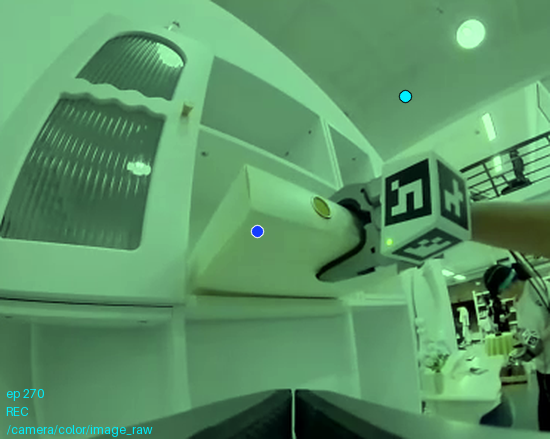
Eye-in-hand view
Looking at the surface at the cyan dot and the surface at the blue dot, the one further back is the surface at the cyan dot.
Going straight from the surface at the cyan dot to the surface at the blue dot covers 569.1cm.
